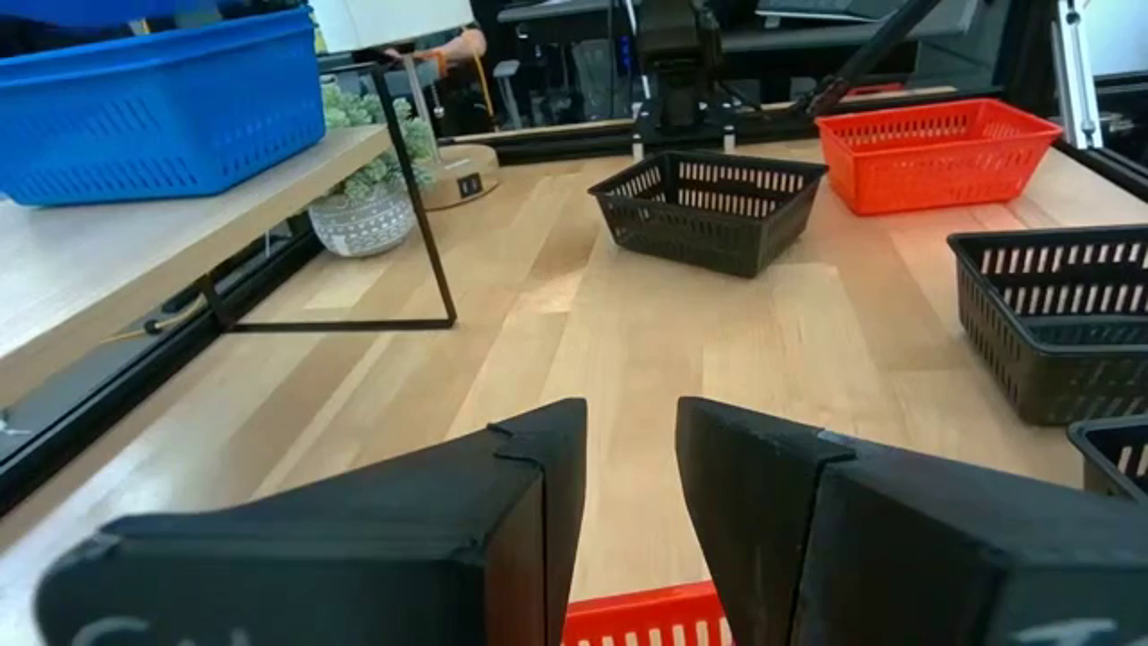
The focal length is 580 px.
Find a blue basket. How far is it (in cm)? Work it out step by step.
Pixel: (146, 117)
Opposite edges: (144, 37), (171, 196)
Size in pixels = sqrt((171 - 144)^2 + (196 - 37)^2) = 161 px
True size: about 7.3 cm
Depth = focal length * true size / size in pixels = 580 * 7.3 / 161 = 26.3 cm
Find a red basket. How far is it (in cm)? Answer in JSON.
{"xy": [946, 153], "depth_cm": 49.4}
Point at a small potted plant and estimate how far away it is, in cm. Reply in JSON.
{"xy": [365, 214], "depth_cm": 59.9}
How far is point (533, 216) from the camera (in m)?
0.674
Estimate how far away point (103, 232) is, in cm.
25.7
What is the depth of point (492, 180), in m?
0.775
